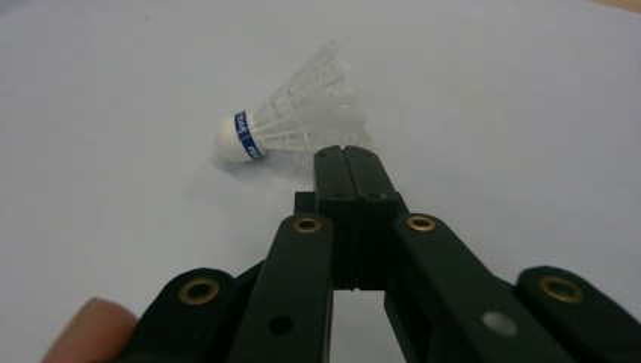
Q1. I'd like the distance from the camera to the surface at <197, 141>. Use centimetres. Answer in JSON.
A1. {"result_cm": 19.7}

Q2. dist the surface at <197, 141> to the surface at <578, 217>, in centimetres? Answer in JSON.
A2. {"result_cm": 21.4}

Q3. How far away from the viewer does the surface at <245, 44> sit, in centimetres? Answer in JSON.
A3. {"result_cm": 25.0}

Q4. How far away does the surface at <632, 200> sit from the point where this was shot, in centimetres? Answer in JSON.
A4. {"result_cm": 17.5}

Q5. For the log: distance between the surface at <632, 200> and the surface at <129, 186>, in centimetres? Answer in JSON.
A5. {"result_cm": 27.2}

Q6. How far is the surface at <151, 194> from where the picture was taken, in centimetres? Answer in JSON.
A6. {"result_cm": 17.7}

